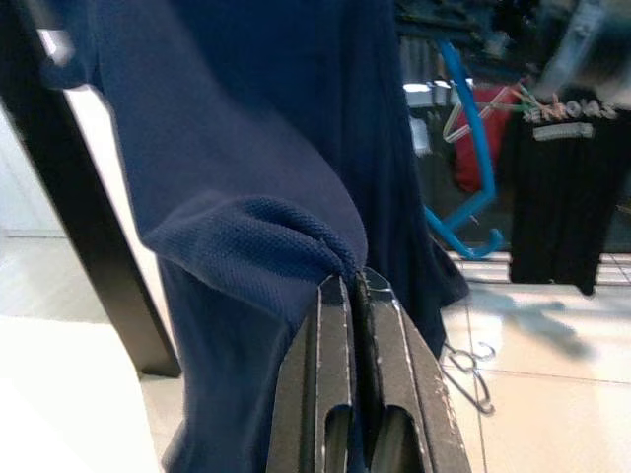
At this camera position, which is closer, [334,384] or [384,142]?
[334,384]

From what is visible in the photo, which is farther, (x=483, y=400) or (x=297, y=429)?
(x=483, y=400)

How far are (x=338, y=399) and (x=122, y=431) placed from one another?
1095 millimetres

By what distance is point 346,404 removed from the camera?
0.062 metres

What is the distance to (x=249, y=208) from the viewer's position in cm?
10.5

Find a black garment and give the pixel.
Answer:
(557, 187)

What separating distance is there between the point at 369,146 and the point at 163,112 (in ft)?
0.251

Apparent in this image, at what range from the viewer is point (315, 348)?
0.071 meters

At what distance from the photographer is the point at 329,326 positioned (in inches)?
2.94

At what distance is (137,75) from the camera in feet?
0.463

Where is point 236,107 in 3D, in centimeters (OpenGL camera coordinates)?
(-3.0, 4.7, -14.7)

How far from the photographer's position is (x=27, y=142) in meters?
0.859

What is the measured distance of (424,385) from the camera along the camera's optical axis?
0.214 ft

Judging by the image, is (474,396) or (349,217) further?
(474,396)

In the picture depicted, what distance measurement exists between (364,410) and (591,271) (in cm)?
121.0

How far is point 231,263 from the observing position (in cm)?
9.7

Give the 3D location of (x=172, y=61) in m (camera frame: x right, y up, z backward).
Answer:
(-0.052, 0.062, -0.143)

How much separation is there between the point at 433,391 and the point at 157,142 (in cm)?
11.9
